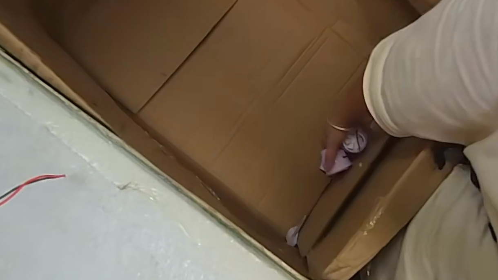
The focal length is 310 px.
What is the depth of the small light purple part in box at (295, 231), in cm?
67.2
